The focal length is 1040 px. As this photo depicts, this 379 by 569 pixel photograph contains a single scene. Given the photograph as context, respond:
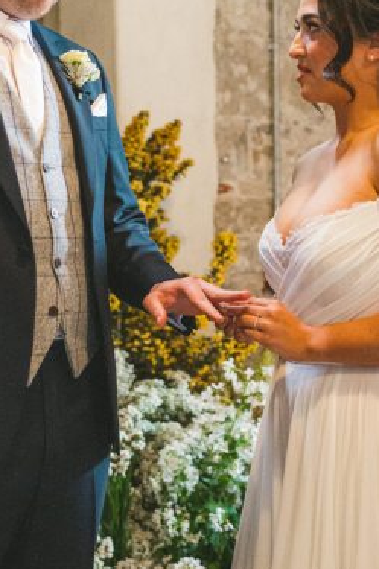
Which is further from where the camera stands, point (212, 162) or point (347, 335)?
point (212, 162)

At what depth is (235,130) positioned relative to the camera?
446cm

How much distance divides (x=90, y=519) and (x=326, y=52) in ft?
3.70

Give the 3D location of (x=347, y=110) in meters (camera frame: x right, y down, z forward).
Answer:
(0.35, -0.38, 2.28)

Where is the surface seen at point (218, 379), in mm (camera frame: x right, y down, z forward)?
(113, 373, 4096)

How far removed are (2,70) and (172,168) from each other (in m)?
1.89

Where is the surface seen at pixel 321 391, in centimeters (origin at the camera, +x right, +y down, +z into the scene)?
(28, 22, 218)

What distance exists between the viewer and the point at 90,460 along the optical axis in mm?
2174

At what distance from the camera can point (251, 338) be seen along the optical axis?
87.6 inches

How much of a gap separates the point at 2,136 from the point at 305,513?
0.96 metres

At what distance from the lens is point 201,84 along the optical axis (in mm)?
4336

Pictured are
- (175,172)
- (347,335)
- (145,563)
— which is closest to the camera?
(347,335)

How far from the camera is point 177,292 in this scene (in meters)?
2.22

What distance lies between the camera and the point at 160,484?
3.39 meters

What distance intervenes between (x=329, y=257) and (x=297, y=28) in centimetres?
58

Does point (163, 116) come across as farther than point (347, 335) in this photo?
Yes

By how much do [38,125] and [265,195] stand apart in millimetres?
2515

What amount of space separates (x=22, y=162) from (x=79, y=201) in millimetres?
162

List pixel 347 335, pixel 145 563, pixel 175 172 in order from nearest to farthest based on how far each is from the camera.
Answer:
1. pixel 347 335
2. pixel 145 563
3. pixel 175 172

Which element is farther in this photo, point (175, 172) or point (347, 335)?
point (175, 172)

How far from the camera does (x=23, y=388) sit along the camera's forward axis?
203 cm

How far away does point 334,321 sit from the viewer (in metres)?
2.17

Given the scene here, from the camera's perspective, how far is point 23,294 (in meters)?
2.02
